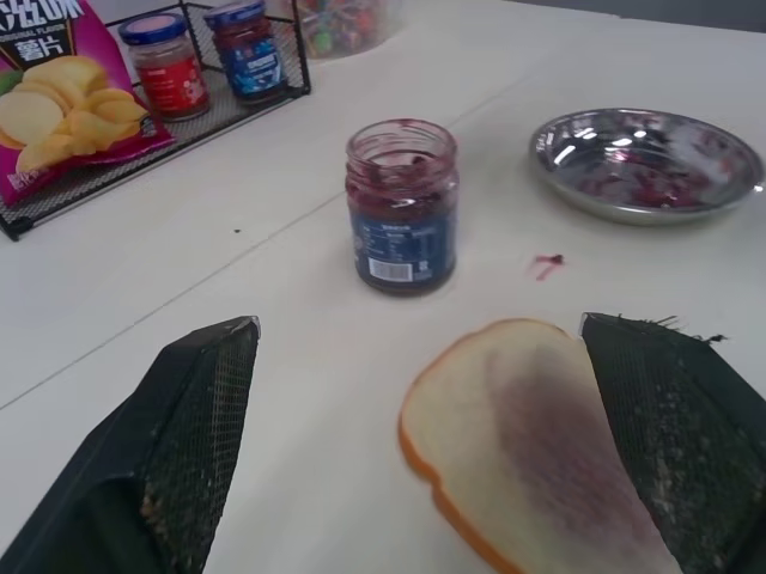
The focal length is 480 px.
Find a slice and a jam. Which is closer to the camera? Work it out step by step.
Slice: at (504, 427), depth ~ 19.0 cm
Jam: at (400, 168), depth ~ 22.5 cm
Depths: 19.0 < 22.5
Closer to the camera: slice
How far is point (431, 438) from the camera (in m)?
0.191
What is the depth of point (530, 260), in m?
0.286
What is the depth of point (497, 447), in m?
0.185
